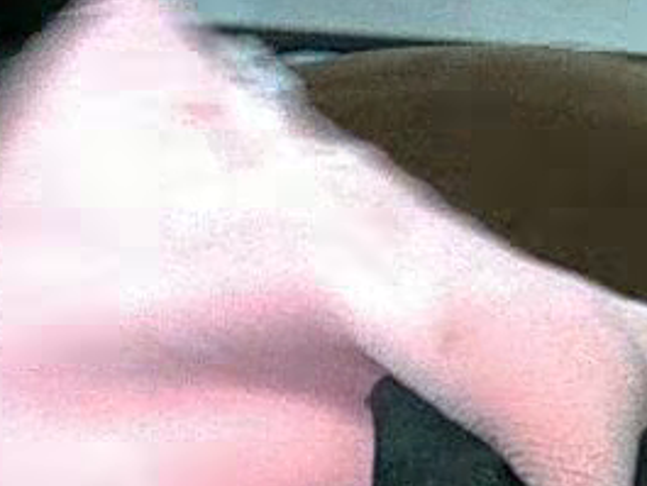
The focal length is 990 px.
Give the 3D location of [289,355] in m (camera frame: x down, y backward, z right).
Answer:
(0.012, -0.105, -0.003)

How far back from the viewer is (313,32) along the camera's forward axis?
930mm

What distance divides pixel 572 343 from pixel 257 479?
0.044 meters

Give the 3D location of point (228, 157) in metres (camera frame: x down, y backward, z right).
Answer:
(-0.012, -0.148, -0.013)

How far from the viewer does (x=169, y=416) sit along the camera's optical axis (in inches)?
4.57

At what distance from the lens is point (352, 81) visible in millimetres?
778

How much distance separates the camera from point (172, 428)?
0.378 ft

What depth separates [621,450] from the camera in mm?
67

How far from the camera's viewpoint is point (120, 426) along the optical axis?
12.0cm

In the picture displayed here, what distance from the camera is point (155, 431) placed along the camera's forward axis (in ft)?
0.382

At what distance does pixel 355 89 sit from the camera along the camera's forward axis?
0.770 meters

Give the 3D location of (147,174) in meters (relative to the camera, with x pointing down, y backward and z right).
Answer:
(-0.010, -0.150, -0.025)

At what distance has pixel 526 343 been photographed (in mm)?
76
